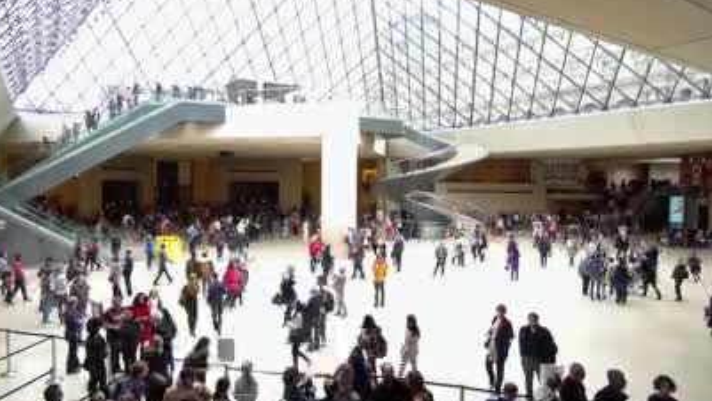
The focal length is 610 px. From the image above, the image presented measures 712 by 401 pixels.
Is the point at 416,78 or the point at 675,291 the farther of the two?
the point at 416,78

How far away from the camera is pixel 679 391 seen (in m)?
8.54

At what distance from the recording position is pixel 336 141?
79.0ft

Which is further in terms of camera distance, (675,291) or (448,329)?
(675,291)

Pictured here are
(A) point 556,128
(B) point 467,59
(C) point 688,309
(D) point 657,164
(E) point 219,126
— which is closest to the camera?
(C) point 688,309

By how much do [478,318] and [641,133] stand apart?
17347 mm

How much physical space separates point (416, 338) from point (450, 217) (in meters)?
21.9

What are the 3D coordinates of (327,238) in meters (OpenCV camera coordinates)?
(-1.13, 1.50, 23.81)

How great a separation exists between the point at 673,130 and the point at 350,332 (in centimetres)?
1903

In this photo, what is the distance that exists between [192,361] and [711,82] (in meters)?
23.3

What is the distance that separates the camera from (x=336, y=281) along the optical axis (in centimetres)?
1256

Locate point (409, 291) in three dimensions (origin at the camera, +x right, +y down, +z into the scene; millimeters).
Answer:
(1340, 2332, 15613)

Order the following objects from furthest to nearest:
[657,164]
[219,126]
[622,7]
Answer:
[657,164], [219,126], [622,7]

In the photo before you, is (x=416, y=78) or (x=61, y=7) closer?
(x=61, y=7)

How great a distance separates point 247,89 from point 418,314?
15.9 meters

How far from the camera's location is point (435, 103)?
134 ft

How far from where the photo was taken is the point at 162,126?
936 inches

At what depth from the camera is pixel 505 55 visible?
33714 millimetres

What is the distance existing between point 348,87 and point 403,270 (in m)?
27.9

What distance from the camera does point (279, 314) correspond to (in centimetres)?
1287

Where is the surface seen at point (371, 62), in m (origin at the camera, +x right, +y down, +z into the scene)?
(1.07, -9.55, 42.57)

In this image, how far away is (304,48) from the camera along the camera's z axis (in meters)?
43.2

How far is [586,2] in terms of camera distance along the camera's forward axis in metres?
6.49
